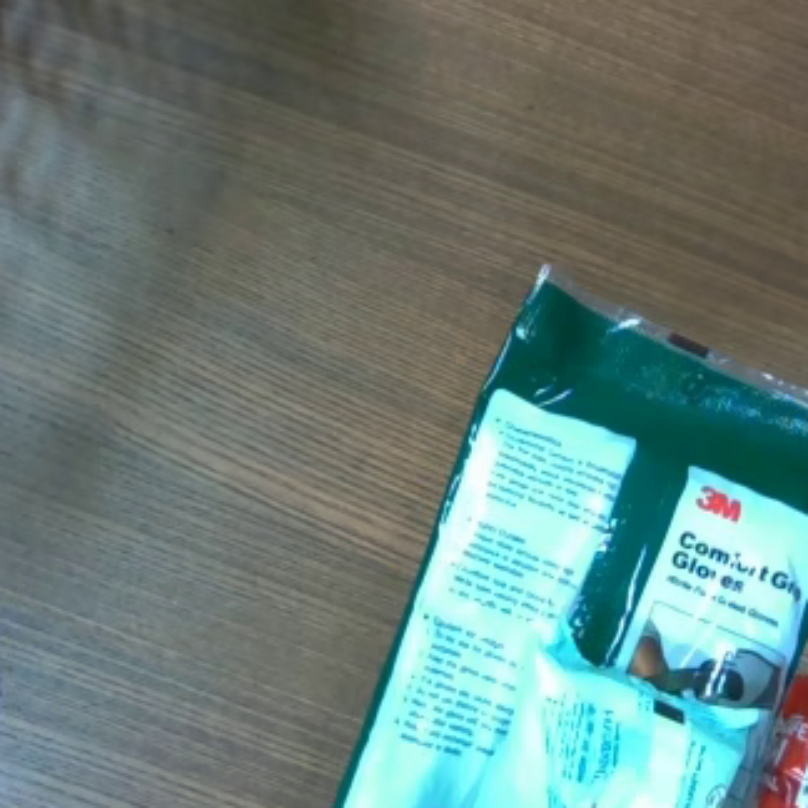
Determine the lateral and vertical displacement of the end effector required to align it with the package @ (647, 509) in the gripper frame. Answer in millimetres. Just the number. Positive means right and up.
76, -86
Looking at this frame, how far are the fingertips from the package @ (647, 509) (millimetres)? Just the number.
190
